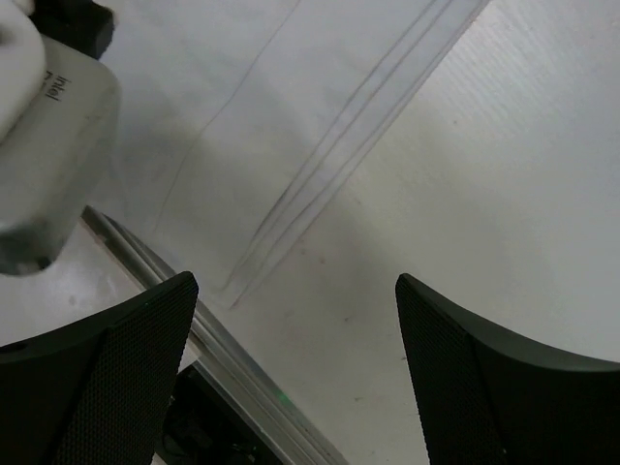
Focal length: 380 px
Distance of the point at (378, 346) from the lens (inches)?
It's 11.7 inches away.
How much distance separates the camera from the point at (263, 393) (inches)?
13.2 inches from the camera.
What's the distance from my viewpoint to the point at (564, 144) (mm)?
The depth is 231 millimeters.
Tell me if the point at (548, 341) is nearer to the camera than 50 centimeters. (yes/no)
yes
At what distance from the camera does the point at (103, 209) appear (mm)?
About 316 millimeters from the camera.
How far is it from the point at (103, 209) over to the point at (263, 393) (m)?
About 0.210 meters.
